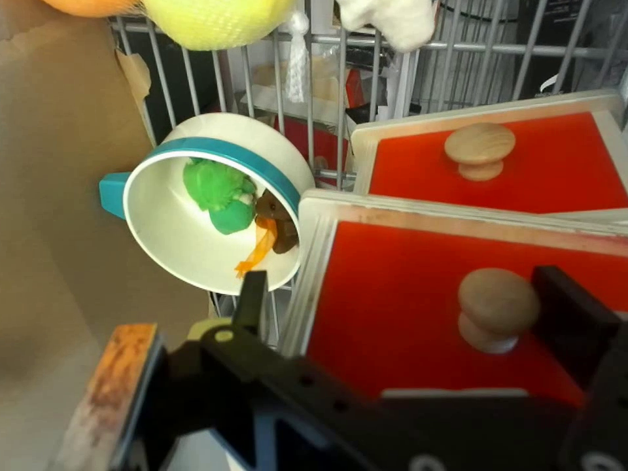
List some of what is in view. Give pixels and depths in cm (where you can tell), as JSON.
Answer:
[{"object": "round wooden knob", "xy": [496, 305], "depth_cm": 14.8}, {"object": "grey metal wire-grid shelf", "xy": [485, 47]}, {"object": "off-white plush toy", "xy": [390, 21], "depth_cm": 23.7}, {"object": "fuzzy green plush toy", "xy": [223, 190], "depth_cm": 33.1}]

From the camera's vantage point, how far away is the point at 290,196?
28.5 cm

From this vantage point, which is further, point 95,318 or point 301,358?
point 95,318

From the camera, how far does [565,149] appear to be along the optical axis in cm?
25.4

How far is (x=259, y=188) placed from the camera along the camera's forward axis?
355 millimetres

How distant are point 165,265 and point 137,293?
6.9 centimetres

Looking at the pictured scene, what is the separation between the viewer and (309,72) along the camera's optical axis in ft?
0.890

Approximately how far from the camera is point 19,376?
32.3 cm

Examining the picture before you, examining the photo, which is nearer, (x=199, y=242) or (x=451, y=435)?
(x=451, y=435)

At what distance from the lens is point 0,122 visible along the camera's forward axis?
266 mm

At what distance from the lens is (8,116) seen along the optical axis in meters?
0.268

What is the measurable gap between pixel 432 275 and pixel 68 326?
0.281 meters

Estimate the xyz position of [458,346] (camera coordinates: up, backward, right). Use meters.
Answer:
(-0.036, -0.158, 0.047)

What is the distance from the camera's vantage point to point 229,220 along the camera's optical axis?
0.350 metres

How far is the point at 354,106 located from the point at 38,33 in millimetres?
466

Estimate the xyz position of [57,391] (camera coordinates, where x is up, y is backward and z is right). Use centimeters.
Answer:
(-11.6, -35.5, -18.9)
